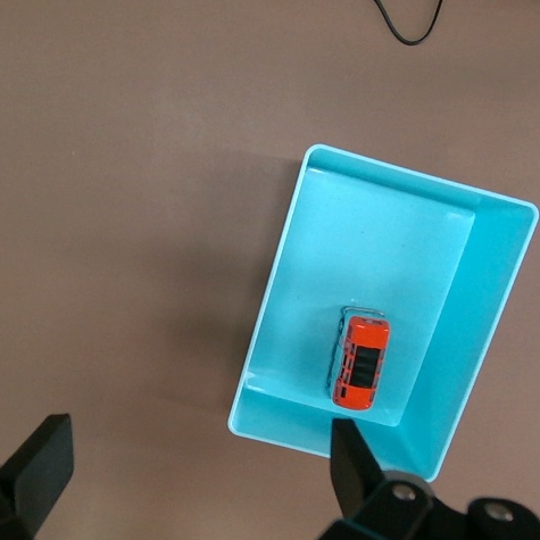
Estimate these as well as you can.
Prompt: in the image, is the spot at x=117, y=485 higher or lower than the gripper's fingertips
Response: In the image, the spot at x=117, y=485 appears lower than the gripper's fingertips.

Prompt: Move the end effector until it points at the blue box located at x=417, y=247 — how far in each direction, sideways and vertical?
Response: 23.9 centimetres to the right and 4.3 centimetres up should do it.

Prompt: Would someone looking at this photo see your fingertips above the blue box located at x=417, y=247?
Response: No.

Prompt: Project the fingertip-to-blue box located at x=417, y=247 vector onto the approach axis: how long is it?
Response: 37.9 centimetres.

